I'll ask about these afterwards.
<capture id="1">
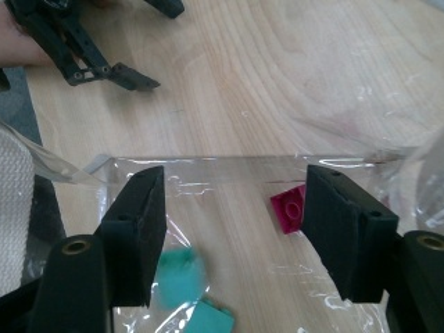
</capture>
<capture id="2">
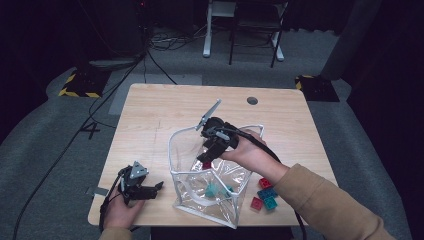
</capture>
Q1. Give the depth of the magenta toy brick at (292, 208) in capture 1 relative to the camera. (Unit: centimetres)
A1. 23.8 cm

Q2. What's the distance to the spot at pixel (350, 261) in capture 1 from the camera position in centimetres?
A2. 7.8 cm

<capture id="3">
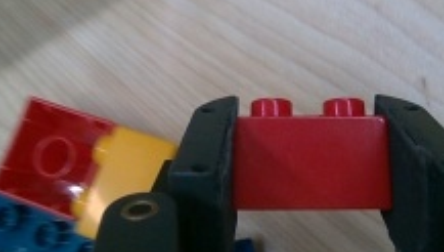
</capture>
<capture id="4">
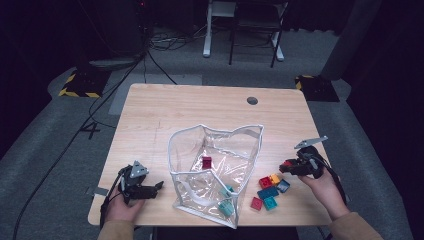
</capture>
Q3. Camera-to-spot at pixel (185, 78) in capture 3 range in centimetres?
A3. 16.4 cm

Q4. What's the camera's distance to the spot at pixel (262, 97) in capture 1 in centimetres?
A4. 27.0 cm

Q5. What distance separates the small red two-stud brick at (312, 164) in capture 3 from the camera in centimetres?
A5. 8.9 cm

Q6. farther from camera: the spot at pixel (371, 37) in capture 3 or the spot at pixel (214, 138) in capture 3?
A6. the spot at pixel (371, 37) in capture 3

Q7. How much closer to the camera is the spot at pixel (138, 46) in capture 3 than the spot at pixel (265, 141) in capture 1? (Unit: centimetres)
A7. 9.2 cm

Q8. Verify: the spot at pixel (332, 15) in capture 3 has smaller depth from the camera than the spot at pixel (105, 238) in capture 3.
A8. no

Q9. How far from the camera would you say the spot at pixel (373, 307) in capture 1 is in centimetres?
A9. 23.5 cm

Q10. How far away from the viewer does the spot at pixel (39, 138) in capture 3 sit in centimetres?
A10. 15.0 cm

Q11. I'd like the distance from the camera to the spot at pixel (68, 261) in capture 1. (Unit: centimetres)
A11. 6.2 cm

